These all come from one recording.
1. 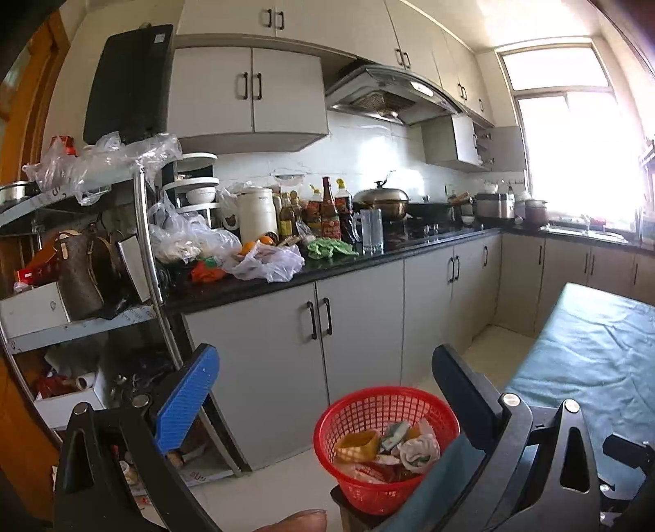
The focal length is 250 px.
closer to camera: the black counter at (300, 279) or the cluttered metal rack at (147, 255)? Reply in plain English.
The closer one is the cluttered metal rack.
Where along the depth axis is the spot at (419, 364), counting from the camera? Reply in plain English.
The camera is 45.2 inches from the spot at (419, 364).
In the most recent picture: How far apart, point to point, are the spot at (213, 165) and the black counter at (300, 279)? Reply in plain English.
It comes to 28.8 inches.
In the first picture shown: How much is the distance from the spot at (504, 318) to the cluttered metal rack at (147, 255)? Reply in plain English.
It comes to 84.4 inches.
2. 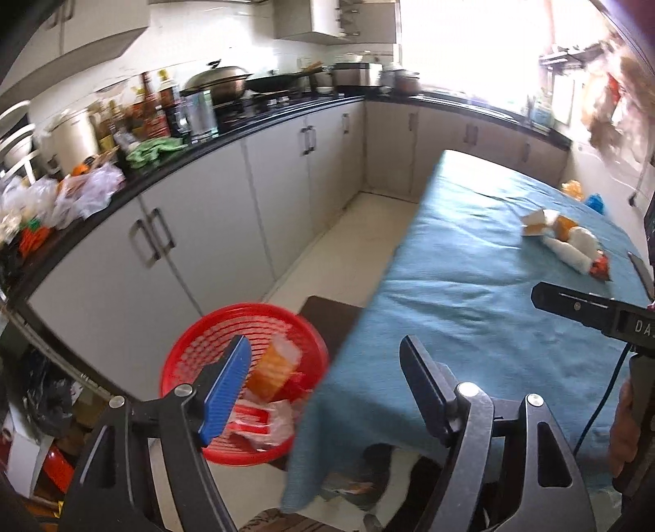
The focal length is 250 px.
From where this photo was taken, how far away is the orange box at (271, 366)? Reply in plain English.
It's about 12.4 inches away.
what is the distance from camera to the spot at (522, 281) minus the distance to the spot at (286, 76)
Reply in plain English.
Close to -28.2 inches.
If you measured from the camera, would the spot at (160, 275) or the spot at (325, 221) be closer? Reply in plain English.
The spot at (160, 275), I think.
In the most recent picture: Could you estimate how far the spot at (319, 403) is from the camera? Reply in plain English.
Around 7.0 inches.
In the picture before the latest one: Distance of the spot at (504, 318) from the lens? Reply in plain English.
Close to 61.8 inches.
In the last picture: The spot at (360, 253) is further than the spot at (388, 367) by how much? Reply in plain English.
47.0 inches more distance.
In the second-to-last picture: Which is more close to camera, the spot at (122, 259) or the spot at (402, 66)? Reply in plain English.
The spot at (122, 259), I think.
